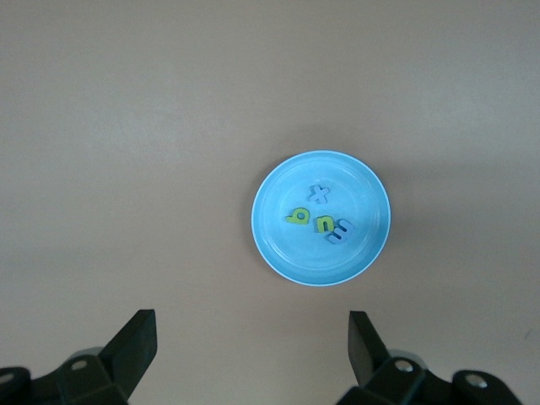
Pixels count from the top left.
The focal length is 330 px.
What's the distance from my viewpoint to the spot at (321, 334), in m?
Approximately 0.529 meters.
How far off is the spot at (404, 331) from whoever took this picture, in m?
Approximately 0.528 meters.
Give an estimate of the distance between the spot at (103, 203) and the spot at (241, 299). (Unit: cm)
Approximately 25.7 centimeters.
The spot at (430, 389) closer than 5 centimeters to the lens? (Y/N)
N.
